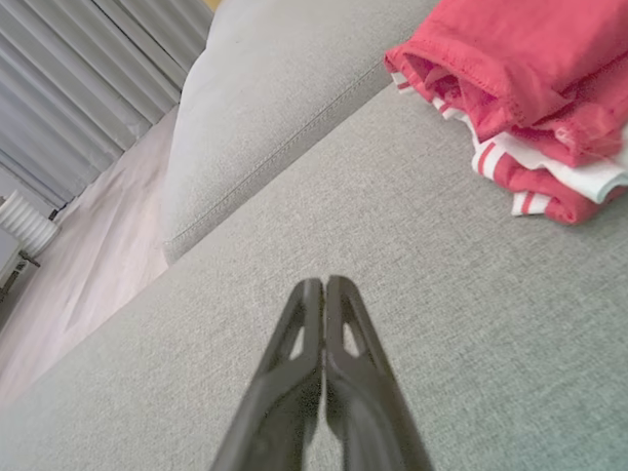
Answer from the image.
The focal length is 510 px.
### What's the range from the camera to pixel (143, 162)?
It's 3.03 metres away.

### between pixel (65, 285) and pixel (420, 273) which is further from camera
Pixel (65, 285) is further away.

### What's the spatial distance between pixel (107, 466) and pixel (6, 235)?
~3.10 metres

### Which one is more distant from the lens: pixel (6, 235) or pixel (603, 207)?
Probably pixel (6, 235).

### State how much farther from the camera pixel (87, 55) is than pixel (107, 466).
Depth difference is 3.22 metres.

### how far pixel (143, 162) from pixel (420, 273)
About 3.04 metres.

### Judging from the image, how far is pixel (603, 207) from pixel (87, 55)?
Looks like 3.88 metres.

